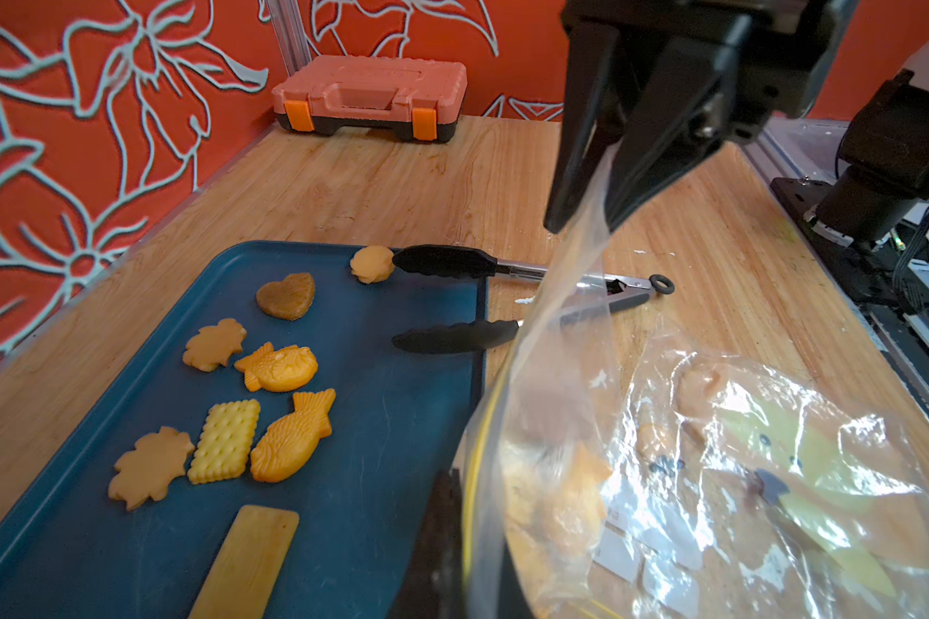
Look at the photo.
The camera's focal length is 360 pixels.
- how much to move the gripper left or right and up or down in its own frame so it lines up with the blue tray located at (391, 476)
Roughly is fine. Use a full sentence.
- In the gripper's own frame, pointing the fingers straight at the blue tray located at (391, 476) calls for a shift of 5 centimetres left and 12 centimetres down.
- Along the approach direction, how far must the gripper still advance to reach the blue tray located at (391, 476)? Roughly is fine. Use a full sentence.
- The along-axis distance from the fingertips to the blue tray located at (391, 476) works out to 9 centimetres.
